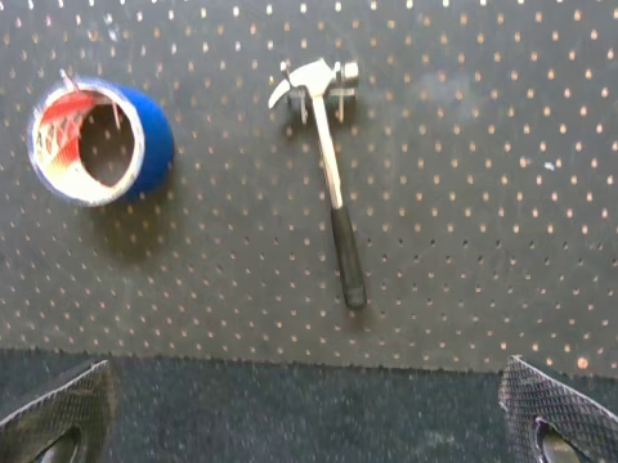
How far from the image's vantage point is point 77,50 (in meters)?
0.336

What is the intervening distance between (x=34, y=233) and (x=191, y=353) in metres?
0.180

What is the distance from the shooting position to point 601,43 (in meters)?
0.294

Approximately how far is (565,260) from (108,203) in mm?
380

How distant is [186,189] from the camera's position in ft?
1.159

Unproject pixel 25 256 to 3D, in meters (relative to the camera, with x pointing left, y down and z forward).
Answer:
(0.264, 0.023, 0.389)

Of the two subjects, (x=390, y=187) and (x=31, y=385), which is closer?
(x=390, y=187)

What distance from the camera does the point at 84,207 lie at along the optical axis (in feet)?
1.211

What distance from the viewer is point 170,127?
13.46 inches

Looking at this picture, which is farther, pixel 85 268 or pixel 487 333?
pixel 85 268

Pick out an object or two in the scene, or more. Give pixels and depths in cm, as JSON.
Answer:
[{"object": "hammer", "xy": [330, 169], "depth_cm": 32.5}, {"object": "tape roll", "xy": [99, 143], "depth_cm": 35.0}]

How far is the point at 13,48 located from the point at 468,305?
42.8cm

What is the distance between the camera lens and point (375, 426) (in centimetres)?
31.5

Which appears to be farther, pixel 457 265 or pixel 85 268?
pixel 85 268

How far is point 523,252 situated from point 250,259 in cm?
22.1

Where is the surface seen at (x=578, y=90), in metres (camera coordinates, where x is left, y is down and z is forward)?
(-0.194, -0.101, 0.302)

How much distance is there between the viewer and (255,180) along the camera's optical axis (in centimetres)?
34.4

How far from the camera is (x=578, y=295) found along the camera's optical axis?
334mm
